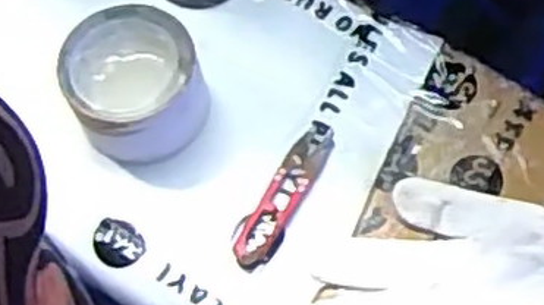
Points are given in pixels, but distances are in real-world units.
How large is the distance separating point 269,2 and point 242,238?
17.1 centimetres

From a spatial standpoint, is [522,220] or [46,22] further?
[46,22]

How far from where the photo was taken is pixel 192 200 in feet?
1.980

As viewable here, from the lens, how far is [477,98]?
613 millimetres

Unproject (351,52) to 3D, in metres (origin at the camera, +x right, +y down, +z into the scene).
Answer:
(0.053, -0.067, 0.635)

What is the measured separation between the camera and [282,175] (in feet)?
1.969

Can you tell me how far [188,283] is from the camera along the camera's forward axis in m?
0.576

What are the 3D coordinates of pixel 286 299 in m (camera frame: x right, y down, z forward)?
(0.009, 0.087, 0.565)

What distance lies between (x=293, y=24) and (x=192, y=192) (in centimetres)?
13.6

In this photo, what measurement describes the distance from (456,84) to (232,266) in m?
0.188

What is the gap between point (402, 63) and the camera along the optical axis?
62.6 cm

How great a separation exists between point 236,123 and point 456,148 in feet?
0.468

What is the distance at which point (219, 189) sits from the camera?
23.82 inches

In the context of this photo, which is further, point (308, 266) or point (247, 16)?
point (247, 16)

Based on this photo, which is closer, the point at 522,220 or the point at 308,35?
the point at 522,220

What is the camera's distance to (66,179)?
61.1 cm

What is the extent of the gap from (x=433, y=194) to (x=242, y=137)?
0.128 metres

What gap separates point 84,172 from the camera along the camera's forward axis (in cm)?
61.3

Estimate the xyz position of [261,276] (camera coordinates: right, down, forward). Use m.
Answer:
(-0.006, 0.074, 0.574)

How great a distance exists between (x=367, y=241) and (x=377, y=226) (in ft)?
0.043

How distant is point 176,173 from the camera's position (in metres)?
0.614
